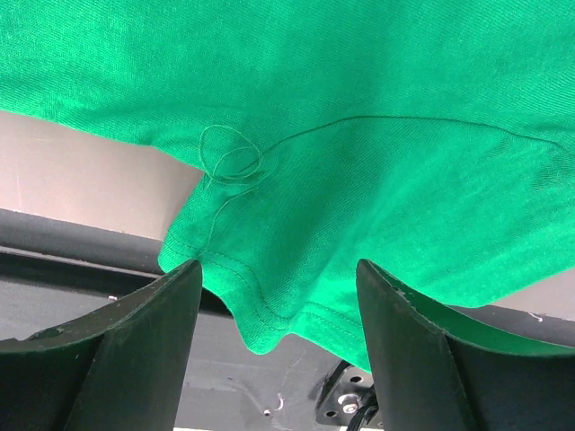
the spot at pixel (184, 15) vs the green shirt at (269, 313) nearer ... The spot at pixel (184, 15)
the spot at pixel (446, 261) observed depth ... 6.5 inches
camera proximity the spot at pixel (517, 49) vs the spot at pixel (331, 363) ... The spot at pixel (517, 49)
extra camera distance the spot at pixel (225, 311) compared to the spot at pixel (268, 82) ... 2.7 inches
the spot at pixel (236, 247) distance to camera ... 6.0 inches
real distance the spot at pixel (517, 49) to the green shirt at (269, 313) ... 5.1 inches
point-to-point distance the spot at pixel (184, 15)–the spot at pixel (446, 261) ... 5.8 inches
